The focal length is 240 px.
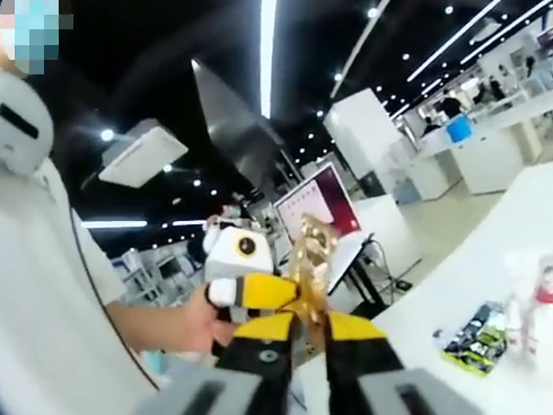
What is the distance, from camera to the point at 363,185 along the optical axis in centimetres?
490.2

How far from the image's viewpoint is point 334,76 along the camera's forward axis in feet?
12.85

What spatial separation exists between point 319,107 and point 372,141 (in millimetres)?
1464

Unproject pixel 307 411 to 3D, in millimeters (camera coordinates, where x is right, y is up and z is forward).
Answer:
(51, -459, 382)

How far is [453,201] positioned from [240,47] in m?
3.62

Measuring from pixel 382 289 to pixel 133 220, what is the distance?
16.206 feet

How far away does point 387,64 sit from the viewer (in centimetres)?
401.3

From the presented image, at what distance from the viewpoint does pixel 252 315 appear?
21.9 cm

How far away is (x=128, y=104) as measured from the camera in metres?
2.04

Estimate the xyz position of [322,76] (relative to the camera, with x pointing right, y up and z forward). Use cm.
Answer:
(77.2, 241.8, 379.4)

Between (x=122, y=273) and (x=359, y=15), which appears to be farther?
(x=122, y=273)

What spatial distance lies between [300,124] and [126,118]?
410.0 cm

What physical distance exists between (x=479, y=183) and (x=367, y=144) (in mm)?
2565

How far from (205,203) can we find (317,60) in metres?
4.02

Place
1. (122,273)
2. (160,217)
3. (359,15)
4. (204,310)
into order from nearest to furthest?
1. (204,310)
2. (359,15)
3. (122,273)
4. (160,217)

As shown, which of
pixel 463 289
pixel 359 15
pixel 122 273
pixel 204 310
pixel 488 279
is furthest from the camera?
pixel 122 273

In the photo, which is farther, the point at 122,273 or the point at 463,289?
the point at 122,273

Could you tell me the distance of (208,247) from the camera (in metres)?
0.29

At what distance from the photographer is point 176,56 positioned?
188.4 centimetres

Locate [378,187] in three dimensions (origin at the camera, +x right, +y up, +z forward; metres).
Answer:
(2.160, 0.429, 4.680)

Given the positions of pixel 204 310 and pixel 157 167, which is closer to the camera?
pixel 204 310

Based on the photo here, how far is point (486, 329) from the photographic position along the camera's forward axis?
0.26 meters

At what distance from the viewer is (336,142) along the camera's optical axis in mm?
5251
